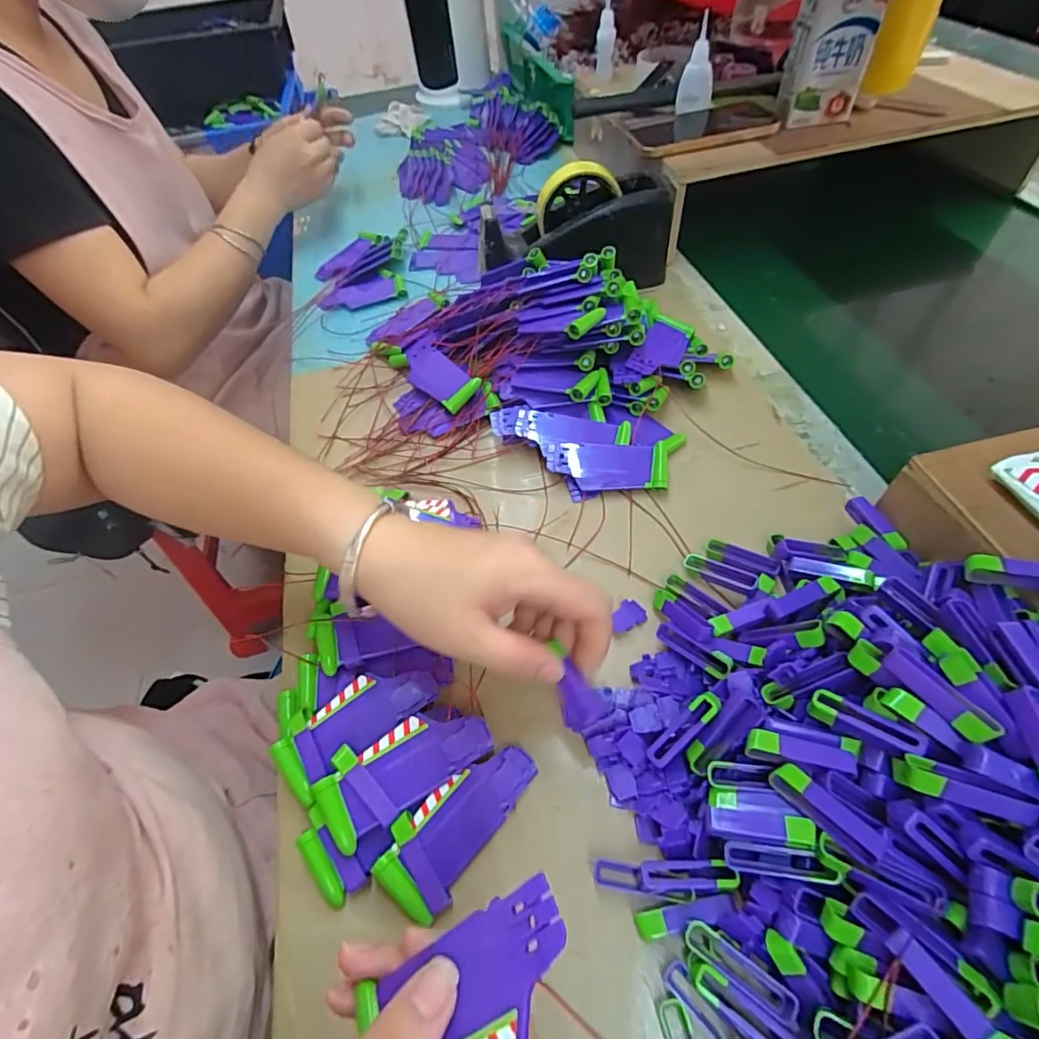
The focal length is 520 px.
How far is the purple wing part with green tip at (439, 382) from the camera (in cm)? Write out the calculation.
Opposite edges: (407, 350), (473, 396)
Actual size ≈ 7.1 cm
Size in pixels = √((473 - 407)² + (396 - 350)²) = 80 px
Depth = focal length · actual size / size in pixels = 520 · 7.1 / 80 = 46.1 cm
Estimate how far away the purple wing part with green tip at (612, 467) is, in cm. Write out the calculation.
Opposite edges: (556, 468), (668, 468)
Actual size ≈ 8.5 cm
Size in pixels = 668 - 556 = 112 px
Depth = focal length · actual size / size in pixels = 520 · 8.5 / 112 = 39.5 cm
